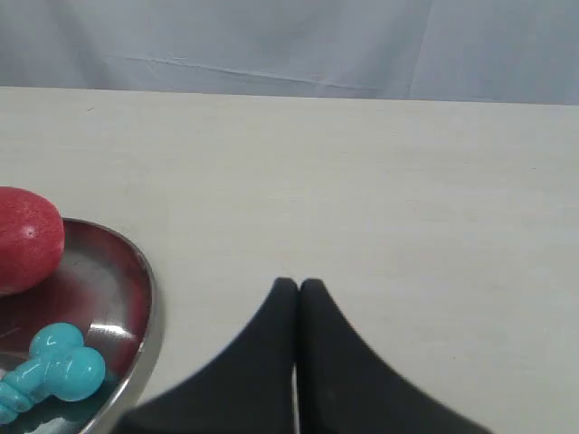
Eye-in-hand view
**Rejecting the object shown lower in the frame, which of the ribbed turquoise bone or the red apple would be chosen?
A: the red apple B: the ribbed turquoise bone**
A: the red apple

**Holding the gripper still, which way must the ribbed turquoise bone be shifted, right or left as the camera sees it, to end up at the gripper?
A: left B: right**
B: right

